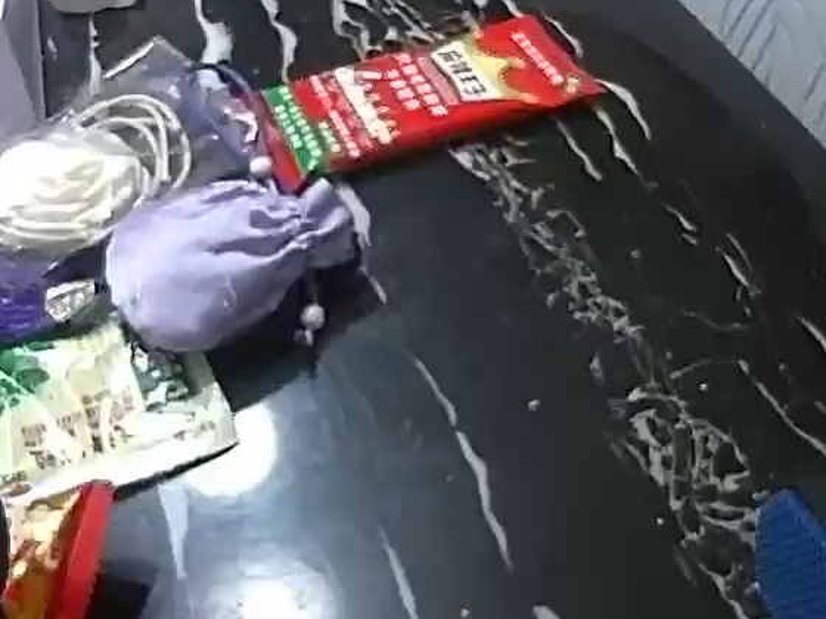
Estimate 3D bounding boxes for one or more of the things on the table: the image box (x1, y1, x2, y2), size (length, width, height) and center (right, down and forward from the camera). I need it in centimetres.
1. purple drawstring pouch: [105, 180, 358, 352], [7.5, 4.4, 3.7], [-5.5, -0.7, 27.5] cm

